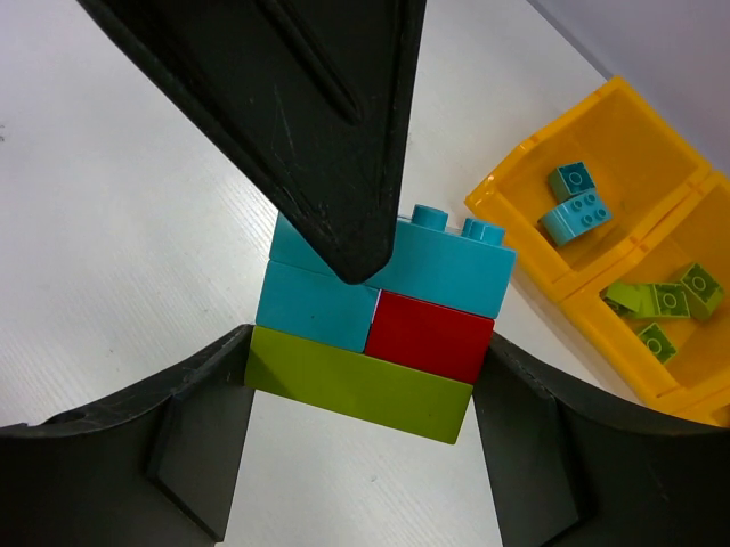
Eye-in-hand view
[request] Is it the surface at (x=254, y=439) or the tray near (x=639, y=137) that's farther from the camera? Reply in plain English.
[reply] That would be the tray near (x=639, y=137).
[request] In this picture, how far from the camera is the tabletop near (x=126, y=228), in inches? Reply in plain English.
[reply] Close to 14.5 inches.
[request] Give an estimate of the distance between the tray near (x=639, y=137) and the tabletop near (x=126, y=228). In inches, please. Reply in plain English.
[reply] Roughly 18.1 inches in a straight line.
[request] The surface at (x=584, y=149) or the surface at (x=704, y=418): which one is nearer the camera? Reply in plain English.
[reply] Closer: the surface at (x=704, y=418)
